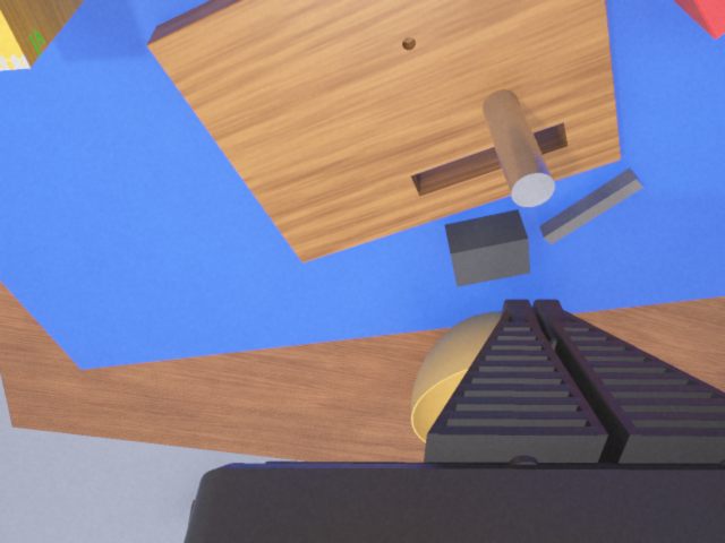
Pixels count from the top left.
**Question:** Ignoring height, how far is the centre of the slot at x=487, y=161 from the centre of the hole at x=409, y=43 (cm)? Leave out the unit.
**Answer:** 8

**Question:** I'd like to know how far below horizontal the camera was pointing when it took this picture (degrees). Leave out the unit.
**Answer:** 44

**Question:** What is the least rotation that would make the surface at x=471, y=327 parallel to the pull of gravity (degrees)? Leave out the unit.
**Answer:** 31

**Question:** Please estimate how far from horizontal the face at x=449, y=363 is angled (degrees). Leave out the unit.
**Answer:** 82

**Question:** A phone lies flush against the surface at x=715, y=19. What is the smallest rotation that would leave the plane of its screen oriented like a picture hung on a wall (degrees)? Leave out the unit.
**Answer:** 89

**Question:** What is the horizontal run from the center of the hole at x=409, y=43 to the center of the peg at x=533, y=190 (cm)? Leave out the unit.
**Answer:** 6

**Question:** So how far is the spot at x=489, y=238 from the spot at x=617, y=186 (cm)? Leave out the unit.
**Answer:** 8

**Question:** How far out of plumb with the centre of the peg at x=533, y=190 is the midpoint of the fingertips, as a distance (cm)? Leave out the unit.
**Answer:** 4

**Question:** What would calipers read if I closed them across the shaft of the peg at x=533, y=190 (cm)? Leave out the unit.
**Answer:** 2

